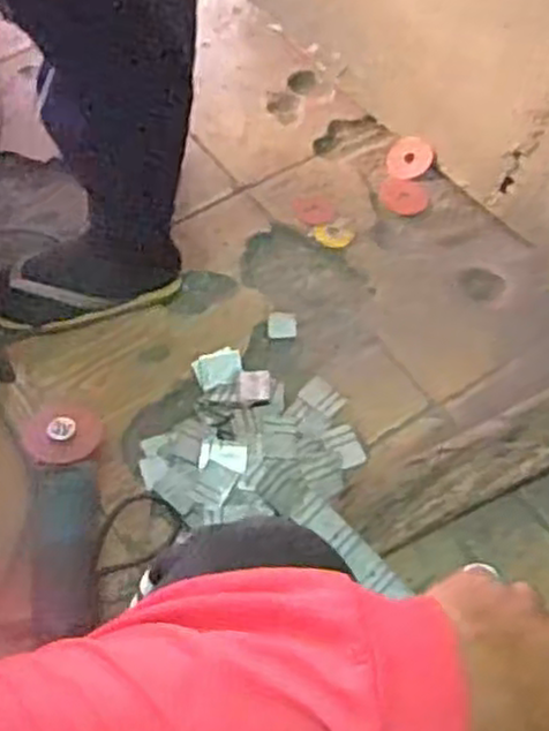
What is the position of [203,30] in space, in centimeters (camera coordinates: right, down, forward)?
(-10.9, -50.0, 129.6)

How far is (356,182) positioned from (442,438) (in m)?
0.406

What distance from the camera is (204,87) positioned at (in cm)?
123.2

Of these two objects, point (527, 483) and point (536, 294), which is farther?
point (536, 294)

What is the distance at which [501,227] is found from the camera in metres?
1.164

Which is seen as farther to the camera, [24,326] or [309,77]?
[309,77]

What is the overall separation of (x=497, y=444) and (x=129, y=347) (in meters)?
0.434

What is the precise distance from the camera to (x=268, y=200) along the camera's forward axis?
44.52 inches

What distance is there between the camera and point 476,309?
1107 mm

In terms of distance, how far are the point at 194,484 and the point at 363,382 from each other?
0.802 ft

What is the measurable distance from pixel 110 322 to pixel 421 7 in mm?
592

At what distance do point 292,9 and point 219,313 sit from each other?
0.546 meters

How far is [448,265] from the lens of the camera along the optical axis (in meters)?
1.136

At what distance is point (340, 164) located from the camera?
118.5 cm

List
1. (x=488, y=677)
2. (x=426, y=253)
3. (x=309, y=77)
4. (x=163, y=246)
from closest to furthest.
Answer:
(x=488, y=677) < (x=163, y=246) < (x=426, y=253) < (x=309, y=77)

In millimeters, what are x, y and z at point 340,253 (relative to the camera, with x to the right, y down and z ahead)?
(84, -143, 1099)

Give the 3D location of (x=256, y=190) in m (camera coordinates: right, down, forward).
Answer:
(-0.025, -0.232, 1.139)

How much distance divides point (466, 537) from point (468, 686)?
23.97 inches

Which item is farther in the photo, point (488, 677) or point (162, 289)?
point (162, 289)

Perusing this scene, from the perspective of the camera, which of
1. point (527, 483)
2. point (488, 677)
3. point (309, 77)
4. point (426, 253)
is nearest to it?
point (488, 677)

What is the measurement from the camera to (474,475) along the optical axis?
897mm

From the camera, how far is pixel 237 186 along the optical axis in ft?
3.756

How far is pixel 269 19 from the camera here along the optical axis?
52.41 inches
